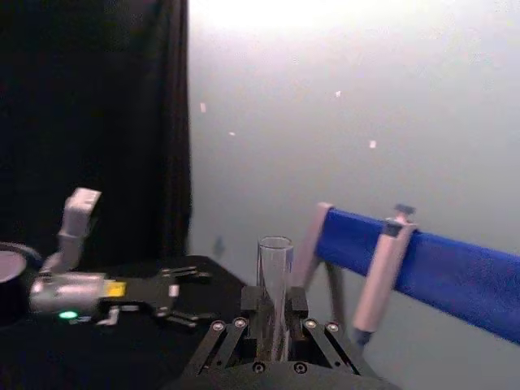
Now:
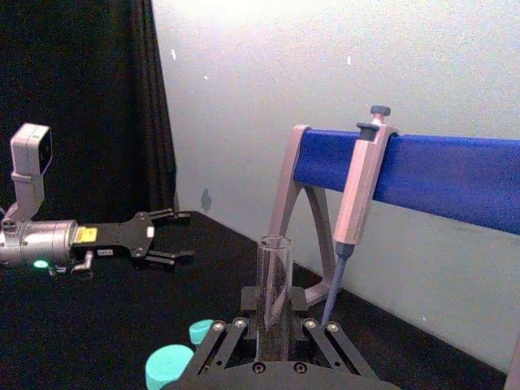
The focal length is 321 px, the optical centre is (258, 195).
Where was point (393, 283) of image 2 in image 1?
[405, 363]
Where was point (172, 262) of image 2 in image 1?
[192, 324]
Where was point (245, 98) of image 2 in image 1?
[269, 160]
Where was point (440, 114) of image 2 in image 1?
[458, 208]
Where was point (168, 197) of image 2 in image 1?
[181, 239]
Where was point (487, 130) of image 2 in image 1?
[503, 231]
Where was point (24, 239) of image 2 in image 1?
[57, 290]
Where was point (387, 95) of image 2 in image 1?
[407, 182]
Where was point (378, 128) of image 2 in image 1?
[402, 226]
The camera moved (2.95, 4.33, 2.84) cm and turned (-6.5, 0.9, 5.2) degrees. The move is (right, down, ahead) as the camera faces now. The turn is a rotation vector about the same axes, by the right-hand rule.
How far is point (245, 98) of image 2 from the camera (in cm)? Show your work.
Match in image 1: (269, 160)
Lens distortion: small
Without the rotation = (269, 160) rotated by (6.5, -0.9, -5.2) degrees = (259, 122)
Parallax in y = 122 − 98 = 24 px
Pixels from centre = 122 − 195 = -73 px
Depth = (focal length × move down − pixels from centre × move ahead) ÷ parallax = (321 × 4.33 − (-73) × 2.84) ÷ 24 = (1389.93 − (-207.32)) ÷ 24 = 1597.25 ÷ 24 = 66.6 cm
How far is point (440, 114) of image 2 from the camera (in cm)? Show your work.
Match in image 1: (458, 208)
Lens distortion: small
Without the rotation = (458, 208) rotated by (6.5, -0.9, -5.2) degrees = (451, 154)
Parallax in y = 154 − 114 = 40 px
Pixels from centre = 154 − 195 = -41 px
Depth = (focal length × move down − pixels from centre × move ahead) ÷ parallax = (321 × 4.33 − (-41) × 2.84) ÷ 40 = (1389.93 − (-116.44)) ÷ 40 = 1506.37 ÷ 40 = 37.7 cm
